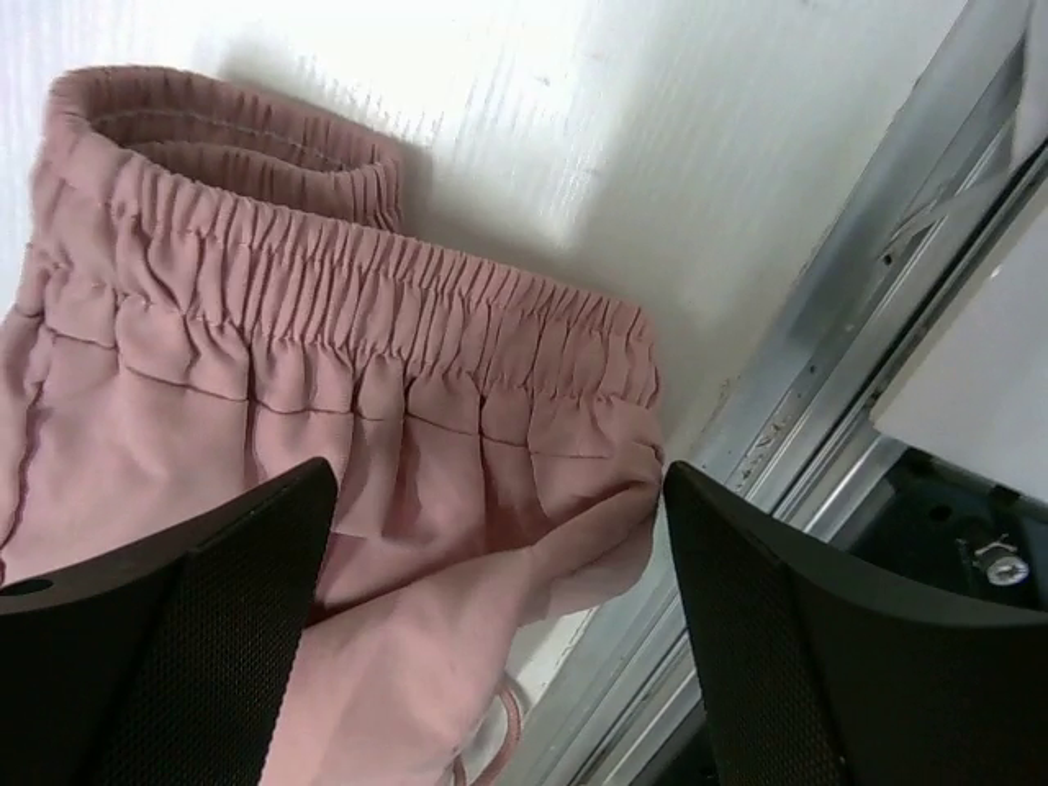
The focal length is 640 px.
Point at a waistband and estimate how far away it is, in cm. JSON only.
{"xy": [377, 295], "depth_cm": 14.8}
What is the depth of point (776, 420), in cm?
19.9
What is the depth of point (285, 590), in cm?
12.0
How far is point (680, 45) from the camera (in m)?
0.149
